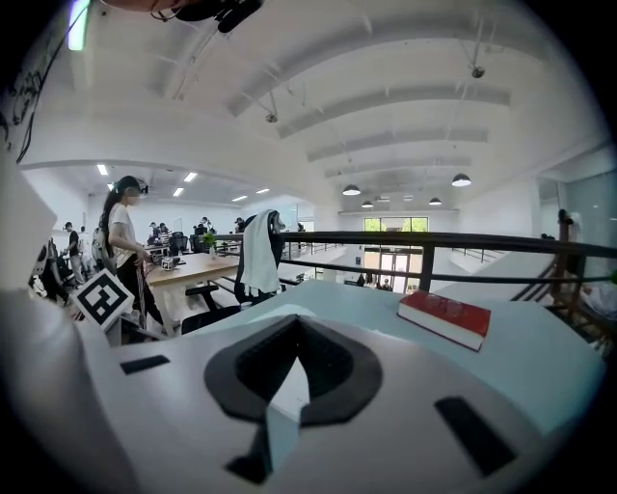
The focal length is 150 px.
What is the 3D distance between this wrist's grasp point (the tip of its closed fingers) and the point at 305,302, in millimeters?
476

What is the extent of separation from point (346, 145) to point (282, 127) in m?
1.929

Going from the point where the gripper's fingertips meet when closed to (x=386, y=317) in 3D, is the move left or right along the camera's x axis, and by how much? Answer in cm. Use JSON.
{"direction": "right", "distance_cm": 27.4}

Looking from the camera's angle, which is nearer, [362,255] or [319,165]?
[319,165]

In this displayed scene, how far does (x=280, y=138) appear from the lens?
3436 millimetres

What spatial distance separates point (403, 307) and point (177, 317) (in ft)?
7.712

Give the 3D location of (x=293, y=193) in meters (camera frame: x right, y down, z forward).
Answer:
(-0.304, -1.628, 4.415)

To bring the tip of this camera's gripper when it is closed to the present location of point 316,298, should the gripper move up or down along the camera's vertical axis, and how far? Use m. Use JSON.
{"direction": "down", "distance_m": 0.166}

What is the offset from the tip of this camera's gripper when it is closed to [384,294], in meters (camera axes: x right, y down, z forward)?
(0.359, 0.162, 0.463)

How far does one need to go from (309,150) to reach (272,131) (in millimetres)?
1457

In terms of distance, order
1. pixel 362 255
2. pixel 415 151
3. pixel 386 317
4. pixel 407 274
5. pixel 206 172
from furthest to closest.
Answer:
pixel 362 255 > pixel 415 151 > pixel 206 172 > pixel 407 274 > pixel 386 317

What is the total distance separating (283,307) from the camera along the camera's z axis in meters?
0.513

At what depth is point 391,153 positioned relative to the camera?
368.4 centimetres

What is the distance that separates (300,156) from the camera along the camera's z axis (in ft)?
14.523

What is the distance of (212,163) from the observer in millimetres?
2396

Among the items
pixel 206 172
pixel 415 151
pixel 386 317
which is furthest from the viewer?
pixel 415 151

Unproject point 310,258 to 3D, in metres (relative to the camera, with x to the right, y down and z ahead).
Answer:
(0.273, 0.456, 5.201)

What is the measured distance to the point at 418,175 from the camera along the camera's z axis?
4.289m

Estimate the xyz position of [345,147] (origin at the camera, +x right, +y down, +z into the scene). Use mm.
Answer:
(1265, -2936, 3789)

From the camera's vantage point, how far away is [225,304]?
68.15 inches

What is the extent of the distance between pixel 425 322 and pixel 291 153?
16.241ft

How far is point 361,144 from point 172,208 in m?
6.622

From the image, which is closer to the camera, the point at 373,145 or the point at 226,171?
the point at 226,171

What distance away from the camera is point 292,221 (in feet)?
18.034

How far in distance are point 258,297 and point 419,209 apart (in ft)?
22.346

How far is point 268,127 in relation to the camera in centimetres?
294.0

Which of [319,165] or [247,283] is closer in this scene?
[247,283]
